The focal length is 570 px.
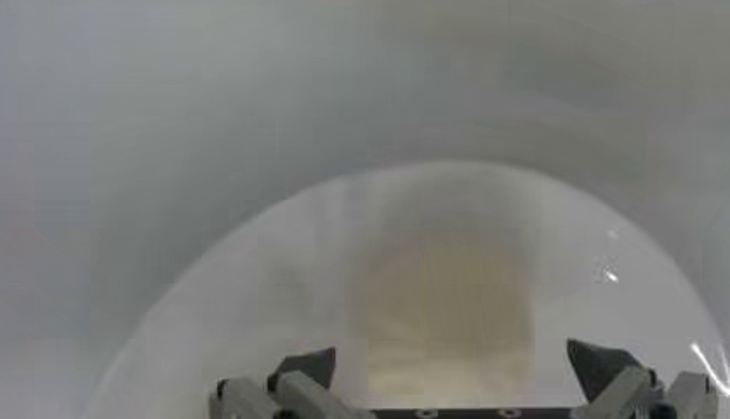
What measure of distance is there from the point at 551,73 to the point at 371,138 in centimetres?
9.5

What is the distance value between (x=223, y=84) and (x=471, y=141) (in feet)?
0.371

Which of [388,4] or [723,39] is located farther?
[723,39]

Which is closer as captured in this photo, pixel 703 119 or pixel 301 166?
pixel 301 166

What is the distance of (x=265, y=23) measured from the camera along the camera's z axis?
0.254 m

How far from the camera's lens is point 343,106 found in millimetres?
259

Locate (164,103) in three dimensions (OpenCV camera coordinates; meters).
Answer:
(-0.082, -0.044, 0.249)

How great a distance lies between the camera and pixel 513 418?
154mm

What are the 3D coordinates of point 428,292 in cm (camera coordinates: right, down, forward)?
(2.9, 3.8, 25.6)

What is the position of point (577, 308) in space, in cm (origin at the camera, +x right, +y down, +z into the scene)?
(10.3, 4.8, 26.5)

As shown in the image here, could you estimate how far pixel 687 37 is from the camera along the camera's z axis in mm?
283

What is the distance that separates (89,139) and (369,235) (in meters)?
0.120

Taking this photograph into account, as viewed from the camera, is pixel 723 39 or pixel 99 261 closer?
pixel 99 261

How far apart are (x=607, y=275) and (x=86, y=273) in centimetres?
22.8

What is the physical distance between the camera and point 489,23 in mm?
268

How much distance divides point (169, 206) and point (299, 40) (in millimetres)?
90

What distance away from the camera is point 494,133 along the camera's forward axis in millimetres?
269

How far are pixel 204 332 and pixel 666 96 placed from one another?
249 millimetres

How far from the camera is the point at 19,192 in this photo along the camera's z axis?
24.2cm

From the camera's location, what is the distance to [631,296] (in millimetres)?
261

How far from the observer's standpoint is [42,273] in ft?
0.798
